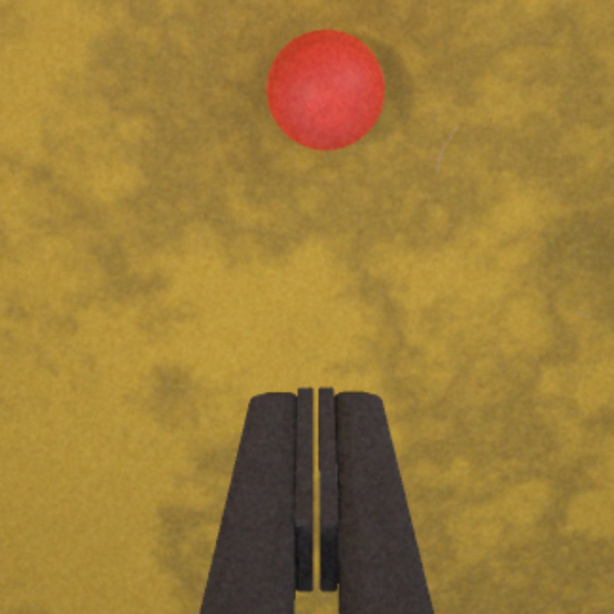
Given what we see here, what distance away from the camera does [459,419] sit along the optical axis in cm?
33.4

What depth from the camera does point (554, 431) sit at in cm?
34.1

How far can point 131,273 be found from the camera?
281 millimetres

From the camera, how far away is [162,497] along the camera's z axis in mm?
357

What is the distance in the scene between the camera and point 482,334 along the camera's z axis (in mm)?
305

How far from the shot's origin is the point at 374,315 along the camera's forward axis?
0.974 ft

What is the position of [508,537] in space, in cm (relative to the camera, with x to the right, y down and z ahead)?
(11.1, 12.5, 38.5)

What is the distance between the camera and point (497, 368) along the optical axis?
0.317 meters

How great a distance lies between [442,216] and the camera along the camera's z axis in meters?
0.270
